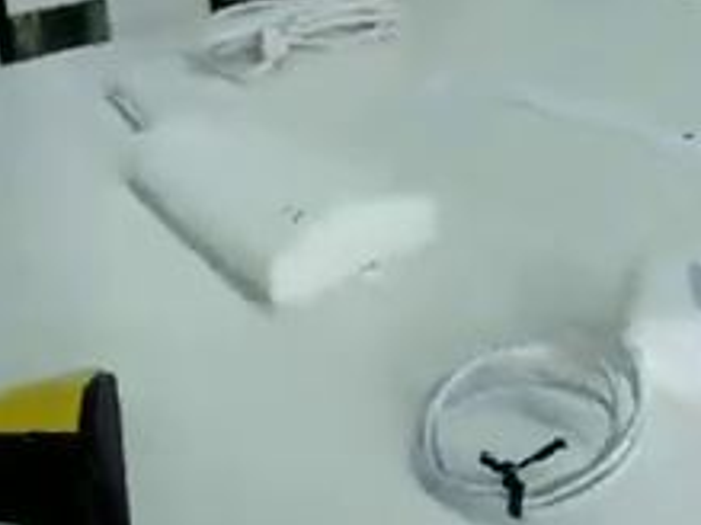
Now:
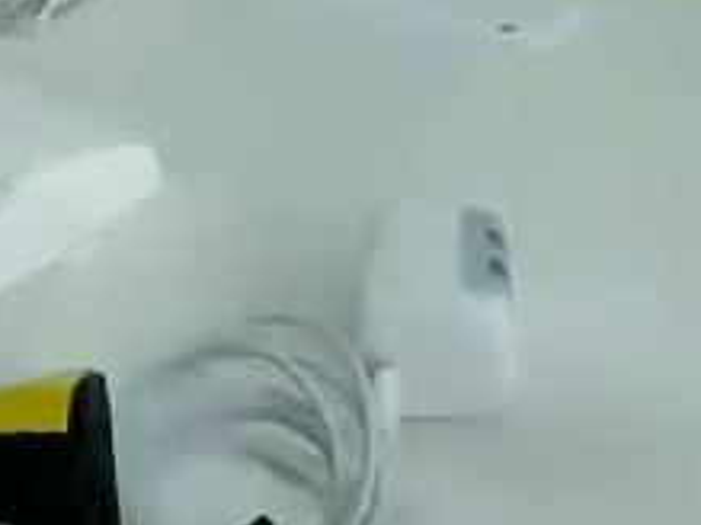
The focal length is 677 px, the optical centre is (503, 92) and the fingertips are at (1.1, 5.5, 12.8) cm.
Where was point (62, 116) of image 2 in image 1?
[328, 163]
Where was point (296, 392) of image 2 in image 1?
[585, 366]
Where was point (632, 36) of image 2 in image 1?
out of view
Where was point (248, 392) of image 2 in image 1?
[546, 366]
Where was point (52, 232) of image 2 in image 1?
[348, 255]
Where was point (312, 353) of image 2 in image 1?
[595, 344]
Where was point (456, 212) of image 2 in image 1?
[685, 264]
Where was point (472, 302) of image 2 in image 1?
out of view
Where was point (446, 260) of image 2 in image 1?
[683, 292]
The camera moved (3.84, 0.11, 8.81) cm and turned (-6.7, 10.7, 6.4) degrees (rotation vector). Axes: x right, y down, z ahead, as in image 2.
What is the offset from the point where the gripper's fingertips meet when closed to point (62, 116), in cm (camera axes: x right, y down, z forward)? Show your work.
Match in image 1: (328, 163)
Lens distortion: too large to triangulate
Depth ≈ 23.9 cm
Right of the camera ≈ -18.4 cm
Down from the camera ≈ 1.0 cm
Offset = (right, down, depth) − fingertips = (-18.4, 1.0, 23.9) − (1.1, 5.5, 12.8) = (-19.5, -4.5, 11.1) cm
Is that point where the fingertips would close? no
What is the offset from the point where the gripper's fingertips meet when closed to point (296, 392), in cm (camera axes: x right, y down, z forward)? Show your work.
Match in image 1: (585, 366)
Lens distortion: too large to triangulate
Depth ≈ 13.7 cm
Right of the camera ≈ -4.7 cm
Down from the camera ≈ 6.8 cm
Offset = (right, down, depth) − fingertips = (-4.7, 6.8, 13.7) − (1.1, 5.5, 12.8) = (-5.8, 1.3, 0.9) cm
Is that point where the fingertips would close? no
